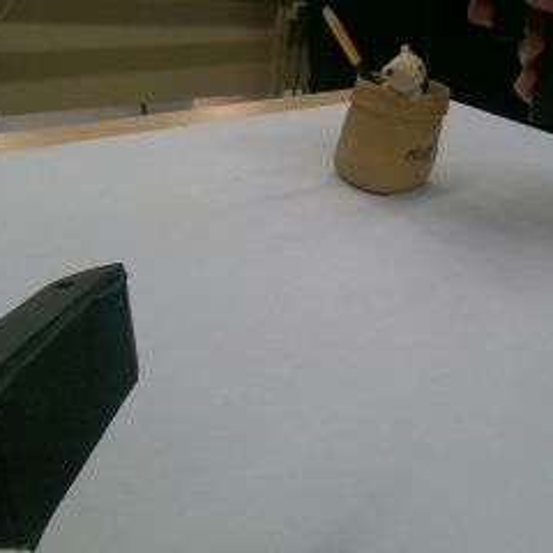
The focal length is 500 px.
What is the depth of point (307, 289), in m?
0.27
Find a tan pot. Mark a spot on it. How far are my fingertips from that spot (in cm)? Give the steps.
Where the fingertips would meet: pixel (373, 285), depth ≈ 11.2 cm
Tan pot: pixel (392, 125), depth ≈ 36.4 cm
Forward = object depth − fingertip depth = 36.4 − 11.2 = 25.2 cm
Right of the fingertips ≈ 3.6 cm
Down from the fingertips ≈ -11.2 cm
Total distance = √(forward² + right² + down²) = √(25.2² + 3.6² + (-11.2)²) = 27.8 cm
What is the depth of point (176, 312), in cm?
24.1
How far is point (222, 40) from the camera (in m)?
1.75
